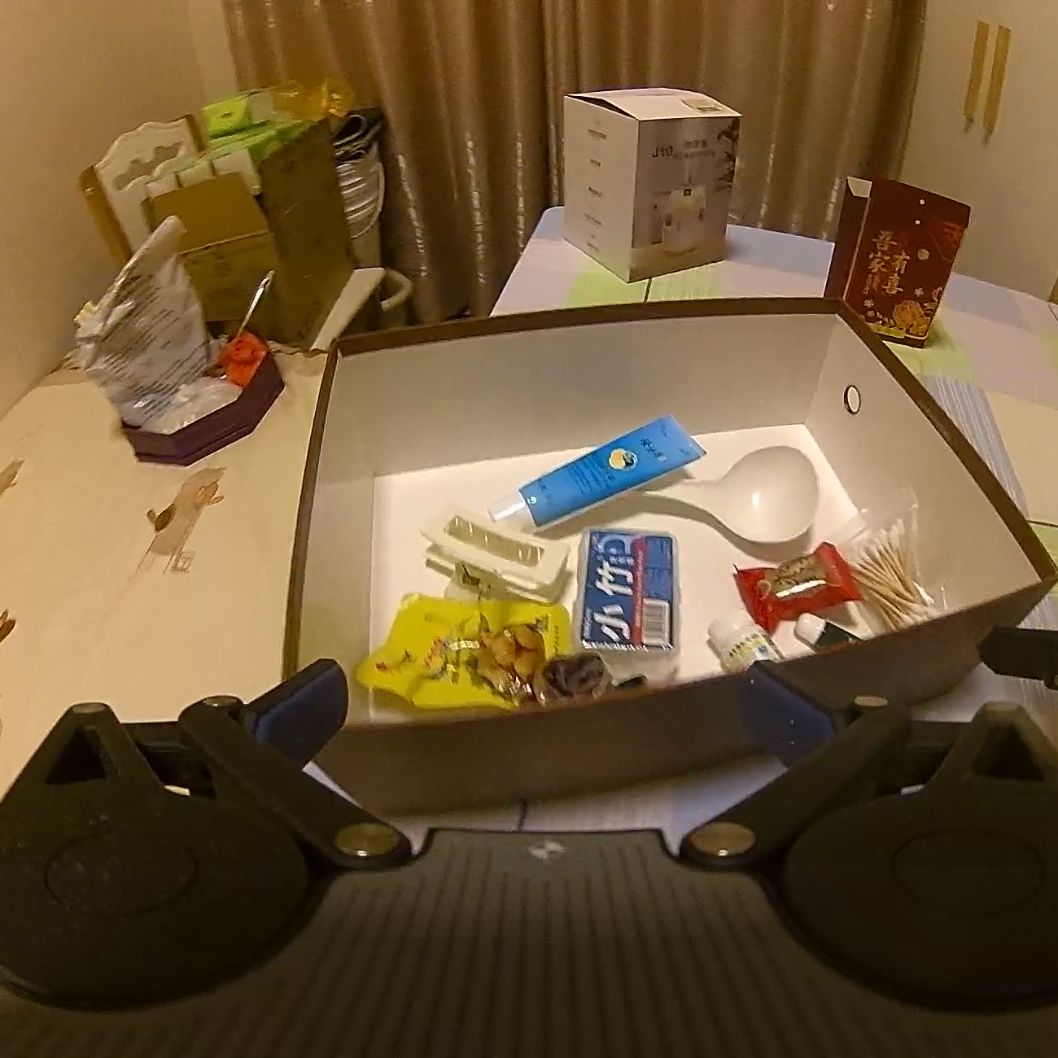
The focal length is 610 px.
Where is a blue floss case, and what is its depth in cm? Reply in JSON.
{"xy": [627, 603], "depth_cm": 31.3}
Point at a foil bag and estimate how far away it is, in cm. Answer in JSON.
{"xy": [168, 367], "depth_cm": 87.7}
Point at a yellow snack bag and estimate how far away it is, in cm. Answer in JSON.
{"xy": [461, 652], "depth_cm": 31.1}
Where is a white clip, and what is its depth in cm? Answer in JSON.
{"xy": [493, 554], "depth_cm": 35.9}
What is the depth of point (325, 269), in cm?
117.1
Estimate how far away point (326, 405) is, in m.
0.312
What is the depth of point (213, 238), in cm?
89.8
